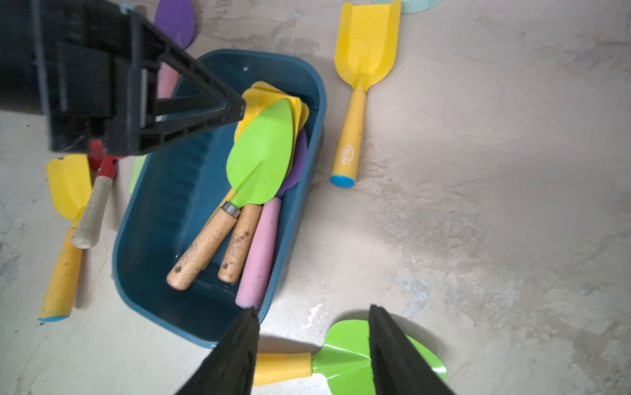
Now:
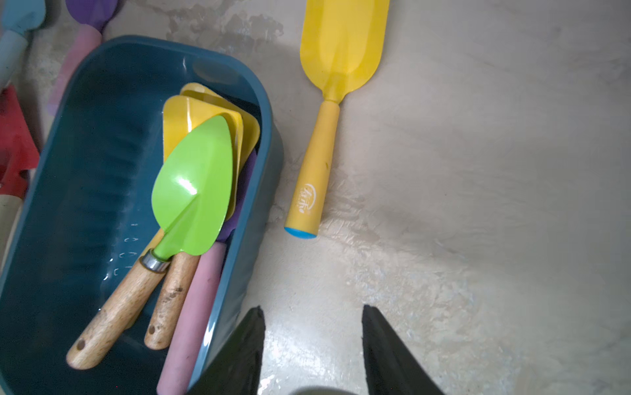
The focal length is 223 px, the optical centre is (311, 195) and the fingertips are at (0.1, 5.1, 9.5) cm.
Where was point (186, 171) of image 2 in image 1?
[255, 142]
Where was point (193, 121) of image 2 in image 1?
[260, 106]
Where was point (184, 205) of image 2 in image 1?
[251, 169]
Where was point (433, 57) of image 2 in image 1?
[434, 58]
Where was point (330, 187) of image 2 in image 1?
[361, 154]
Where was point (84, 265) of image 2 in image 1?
[169, 221]
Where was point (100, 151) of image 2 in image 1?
[189, 135]
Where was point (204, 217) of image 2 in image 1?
[267, 176]
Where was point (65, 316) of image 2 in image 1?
[156, 259]
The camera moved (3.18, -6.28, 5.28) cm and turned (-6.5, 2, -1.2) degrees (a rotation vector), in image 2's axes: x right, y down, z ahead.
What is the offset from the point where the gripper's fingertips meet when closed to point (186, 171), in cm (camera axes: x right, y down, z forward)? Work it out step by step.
Same point in image 1: (255, 142)
Lens distortion: small
Corrected for the turn = (255, 142) rotated by (6.5, -2, 1.2) degrees = (246, 112)
Disparity in x = 246 - 186 = 60 px
Pixels from centre = 246 - 311 = -65 px
Depth = (focal length · move right - pixels from centre · move ahead) / disparity = (223 · 3.18 - (-65) · 5.28) / 60 = (709.14 - (-343.2)) / 60 = 1052.34 / 60 = 17.5 cm
Right of the camera = (x - centre x) · depth / focal length = (186 - 311) · 17.5 / 223 = -9.8 cm
Down from the camera = (y - centre y) · depth / focal length = (171 - 195) · 17.5 / 223 = -1.9 cm
Offset = (right, down, depth) - fingertips = (-9.8, -1.9, 17.5) - (0.1, 5.1, 9.5) = (-9.9, -7.0, 8.0) cm
Between the fingers? no
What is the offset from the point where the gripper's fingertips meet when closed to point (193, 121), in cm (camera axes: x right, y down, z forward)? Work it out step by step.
Same point in image 1: (260, 106)
Lens distortion: small
Corrected for the turn = (260, 106) rotated by (6.5, -2, 1.2) degrees = (251, 73)
Disparity in x = 251 - 193 = 58 px
Pixels from centre = 251 - 311 = -60 px
Depth = (focal length · move right - pixels from centre · move ahead) / disparity = (223 · 3.18 - (-60) · 5.28) / 58 = (709.14 - (-316.8)) / 58 = 1025.94 / 58 = 17.7 cm
Right of the camera ≈ -9.4 cm
Down from the camera ≈ -5.5 cm
Offset = (right, down, depth) - fingertips = (-9.4, -5.5, 17.7) - (0.1, 5.1, 9.5) = (-9.5, -10.6, 8.2) cm
Between the fingers? no
